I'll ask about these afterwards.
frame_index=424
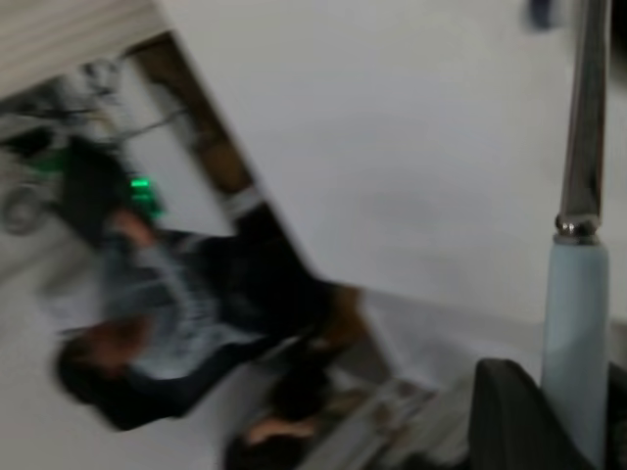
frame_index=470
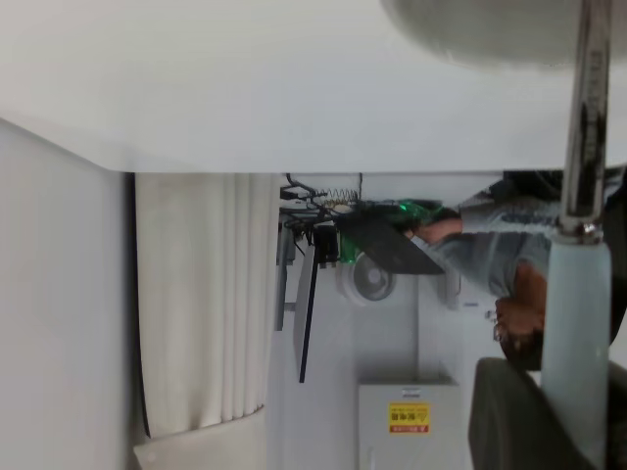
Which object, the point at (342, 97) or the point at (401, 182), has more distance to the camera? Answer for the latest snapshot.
The farther one is the point at (401, 182).
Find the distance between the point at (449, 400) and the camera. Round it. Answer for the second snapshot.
It's 3.1 m away.
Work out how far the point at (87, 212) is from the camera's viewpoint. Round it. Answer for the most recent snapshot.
Its depth is about 0.6 m.
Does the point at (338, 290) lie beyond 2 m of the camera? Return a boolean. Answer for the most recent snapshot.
true
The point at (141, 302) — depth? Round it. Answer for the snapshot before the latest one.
Somewhere near 2.1 m.
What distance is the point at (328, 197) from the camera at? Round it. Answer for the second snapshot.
It's roughly 1.5 m from the lens.
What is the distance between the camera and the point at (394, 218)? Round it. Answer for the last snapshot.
The point at (394, 218) sits about 1.8 m away.
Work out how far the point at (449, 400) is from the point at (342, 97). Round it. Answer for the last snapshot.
About 3.0 m, straight-line.
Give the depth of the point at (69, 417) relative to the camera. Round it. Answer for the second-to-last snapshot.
That's 3.1 m.
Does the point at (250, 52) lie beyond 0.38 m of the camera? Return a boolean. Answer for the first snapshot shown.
true
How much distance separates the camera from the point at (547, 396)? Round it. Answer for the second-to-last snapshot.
I'd estimate 0.1 m.
